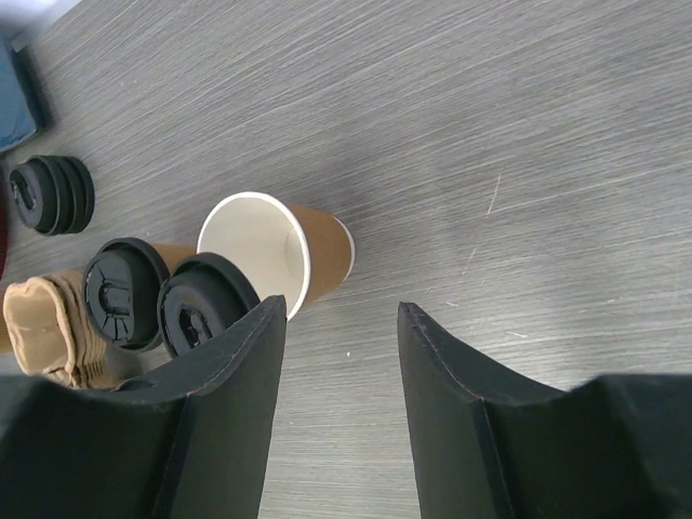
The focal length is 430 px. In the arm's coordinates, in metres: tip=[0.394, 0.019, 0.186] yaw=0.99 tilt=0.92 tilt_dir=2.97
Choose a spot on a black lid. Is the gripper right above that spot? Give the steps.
Black lid: pixel (208, 294)
Going straight down, the gripper lands at: (453, 274)
Error right in the image ≈ -0.103 m
Error up in the image ≈ -0.007 m
Image right, in the arm's axes = (cos(yaw), sin(yaw)) = (cos(0.99), sin(0.99)) = (0.549, 0.836)
Image up, in the arm's axes = (-sin(yaw), cos(yaw)) = (-0.836, 0.549)
Move = error right × image right + error up × image up = -0.103 × (0.549, 0.836) + (-0.007) × (-0.836, 0.549) = (-0.051, -0.090) m
Target = tip + move = (0.394, 0.019) + (-0.051, -0.090) = (0.343, -0.071) m
Distance to move = √((-0.051)² + (-0.090)²) = 0.103 m
Lined up (within 0.02 m)? 0.103 ≥ 0.02, so no
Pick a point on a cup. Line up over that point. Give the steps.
Cup: pixel (292, 249)
Going straight down, the gripper lands at: (453, 274)
Error right in the image ≈ -0.136 m
Error up in the image ≈ 0.015 m
Image right, in the arm's axes = (cos(yaw), sin(yaw)) = (cos(0.99), sin(0.99)) = (0.549, 0.836)
Image up, in the arm's axes = (-sin(yaw), cos(yaw)) = (-0.836, 0.549)
Move = error right × image right + error up × image up = -0.136 × (0.549, 0.836) + 0.015 × (-0.836, 0.549) = (-0.087, -0.105) m
Target = tip + move = (0.394, 0.019) + (-0.087, -0.105) = (0.307, -0.086) m
Distance to move = √((-0.087)² + (-0.105)²) = 0.136 m
Already lined up (within 0.02 m)? 0.136 ≥ 0.02, so no
